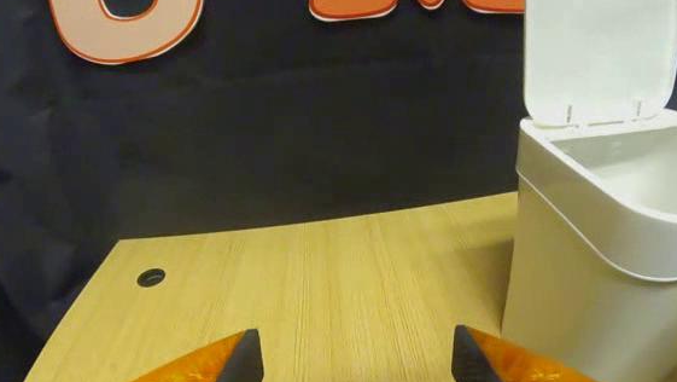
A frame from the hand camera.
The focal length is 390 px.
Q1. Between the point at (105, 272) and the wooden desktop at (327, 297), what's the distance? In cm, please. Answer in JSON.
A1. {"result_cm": 45.8}

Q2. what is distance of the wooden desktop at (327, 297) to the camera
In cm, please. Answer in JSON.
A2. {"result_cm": 57.1}

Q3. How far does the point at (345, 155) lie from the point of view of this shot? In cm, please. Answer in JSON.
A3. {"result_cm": 64.9}

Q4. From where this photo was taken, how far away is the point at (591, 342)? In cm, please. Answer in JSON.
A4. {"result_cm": 23.1}

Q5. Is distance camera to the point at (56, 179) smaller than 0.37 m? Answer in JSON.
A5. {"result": false}

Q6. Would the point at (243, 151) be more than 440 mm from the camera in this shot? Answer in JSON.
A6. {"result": true}

